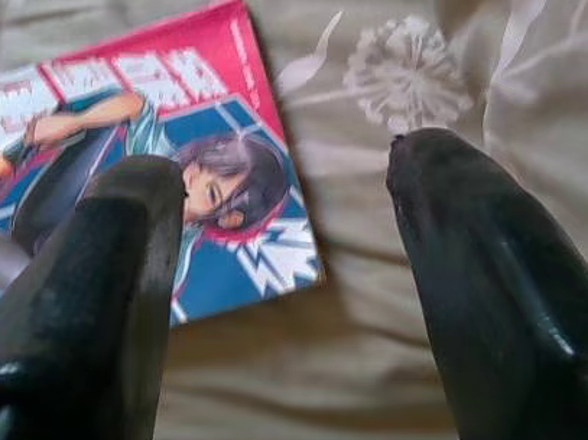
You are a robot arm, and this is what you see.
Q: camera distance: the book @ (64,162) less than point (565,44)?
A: no
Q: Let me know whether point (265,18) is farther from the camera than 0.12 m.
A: yes
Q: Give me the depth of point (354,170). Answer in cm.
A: 26.6 cm
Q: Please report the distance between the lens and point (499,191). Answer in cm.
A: 7.6 cm
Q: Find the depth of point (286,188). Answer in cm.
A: 26.3 cm
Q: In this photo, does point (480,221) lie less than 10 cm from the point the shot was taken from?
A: yes
